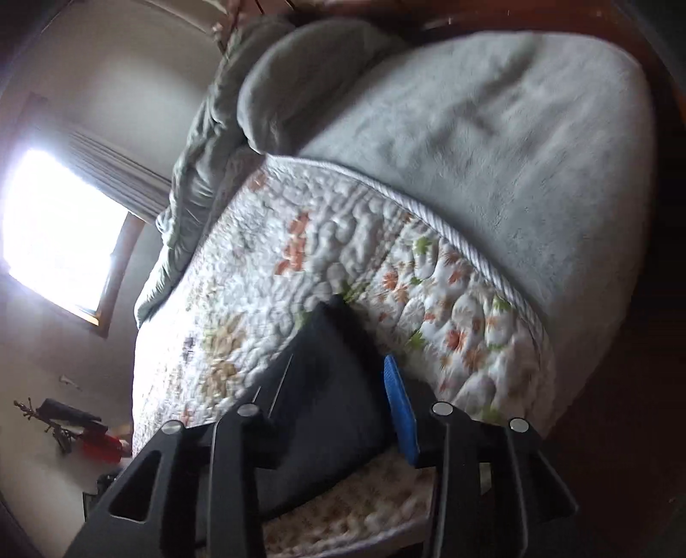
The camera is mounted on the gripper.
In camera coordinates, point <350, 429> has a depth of 14.3 cm.
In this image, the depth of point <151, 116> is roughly 123.8 cm.
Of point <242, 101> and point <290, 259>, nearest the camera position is point <290, 259>.
